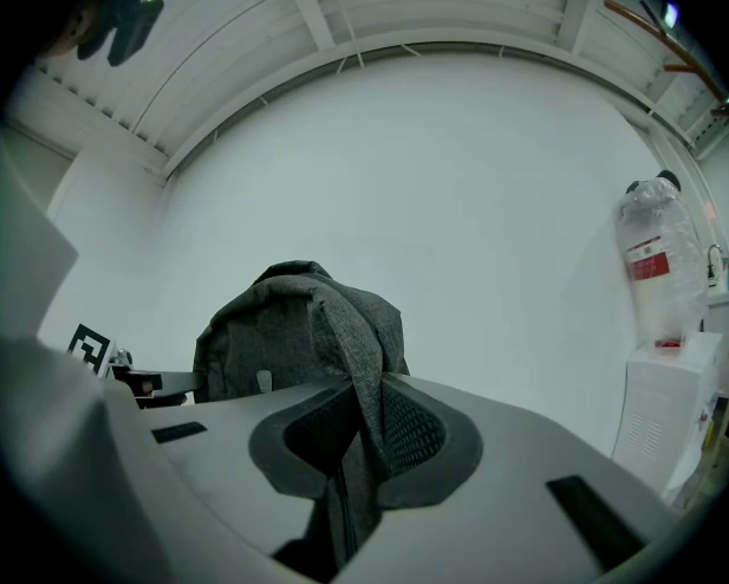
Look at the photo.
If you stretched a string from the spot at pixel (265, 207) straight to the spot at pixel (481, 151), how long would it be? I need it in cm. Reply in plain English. Between the spot at pixel (265, 207) and the spot at pixel (481, 151), the distance is 81.5cm.
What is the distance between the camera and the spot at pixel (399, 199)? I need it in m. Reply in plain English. From the viewpoint of this photo, the spot at pixel (399, 199) is 0.479m away.
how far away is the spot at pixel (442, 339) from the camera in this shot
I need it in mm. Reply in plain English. The z-distance from the camera to the spot at pixel (442, 339) is 398mm.
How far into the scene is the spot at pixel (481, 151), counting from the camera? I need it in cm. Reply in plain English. The spot at pixel (481, 151) sits 42.7cm from the camera.
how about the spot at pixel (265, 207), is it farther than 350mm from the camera Yes.
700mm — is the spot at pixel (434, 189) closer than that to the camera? Yes.
